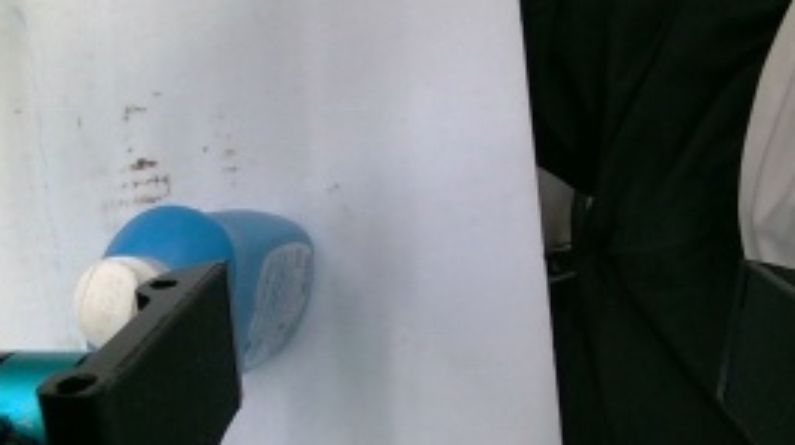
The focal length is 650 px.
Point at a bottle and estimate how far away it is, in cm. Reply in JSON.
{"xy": [174, 237], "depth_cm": 23.1}
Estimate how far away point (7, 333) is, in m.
0.405
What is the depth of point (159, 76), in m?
0.395
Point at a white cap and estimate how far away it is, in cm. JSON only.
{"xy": [106, 306], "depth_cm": 20.1}
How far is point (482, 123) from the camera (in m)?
0.392
